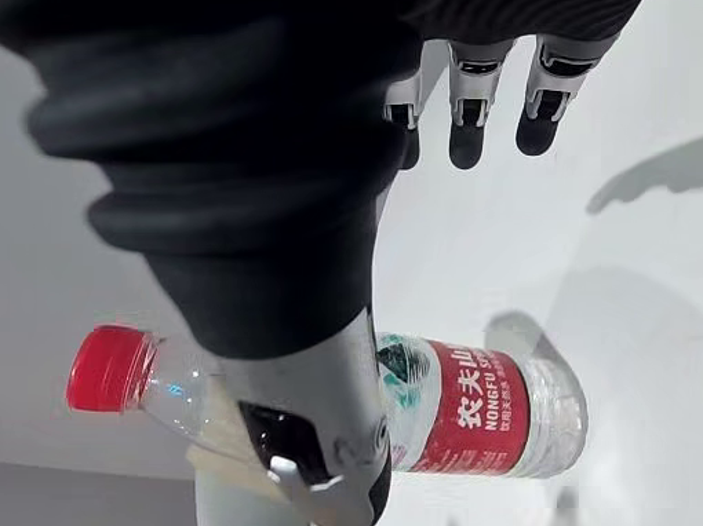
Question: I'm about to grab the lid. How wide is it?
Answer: 2.7 cm wide.

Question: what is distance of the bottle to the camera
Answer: Roughly 17.2 cm from the viewpoint.

